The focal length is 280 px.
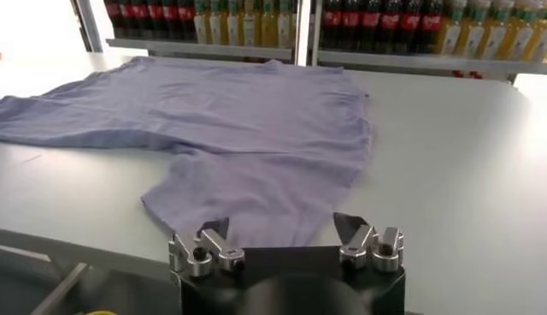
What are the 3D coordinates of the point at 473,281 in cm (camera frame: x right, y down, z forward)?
(15.4, 9.4, 22.0)

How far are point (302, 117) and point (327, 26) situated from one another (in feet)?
2.623

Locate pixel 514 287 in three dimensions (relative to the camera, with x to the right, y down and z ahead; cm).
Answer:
(18.2, 9.6, 21.5)

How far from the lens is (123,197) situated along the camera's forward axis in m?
0.297

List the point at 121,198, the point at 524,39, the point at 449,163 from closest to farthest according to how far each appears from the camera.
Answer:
the point at 121,198, the point at 449,163, the point at 524,39

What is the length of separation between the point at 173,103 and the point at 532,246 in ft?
1.667

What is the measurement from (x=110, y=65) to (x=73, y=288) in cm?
73.9

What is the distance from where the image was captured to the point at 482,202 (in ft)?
0.962

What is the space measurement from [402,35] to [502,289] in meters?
1.059

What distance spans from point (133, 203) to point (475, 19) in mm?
1208

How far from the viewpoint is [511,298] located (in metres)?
0.208

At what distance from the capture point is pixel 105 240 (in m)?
0.249

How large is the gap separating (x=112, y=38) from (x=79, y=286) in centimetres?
107.1

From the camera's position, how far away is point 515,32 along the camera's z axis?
961 mm

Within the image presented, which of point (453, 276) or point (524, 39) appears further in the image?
point (524, 39)

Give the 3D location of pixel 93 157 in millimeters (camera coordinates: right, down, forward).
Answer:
(-232, -4, 357)

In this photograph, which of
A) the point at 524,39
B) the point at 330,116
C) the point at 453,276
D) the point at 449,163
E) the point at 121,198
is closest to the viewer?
the point at 453,276

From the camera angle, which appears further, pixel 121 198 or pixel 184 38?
pixel 184 38

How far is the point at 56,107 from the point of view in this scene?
48.3 cm

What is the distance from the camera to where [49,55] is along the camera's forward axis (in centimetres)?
76.6

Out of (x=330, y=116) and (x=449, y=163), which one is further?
(x=330, y=116)

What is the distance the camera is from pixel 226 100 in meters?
0.511

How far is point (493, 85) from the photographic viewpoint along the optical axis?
23.12 inches
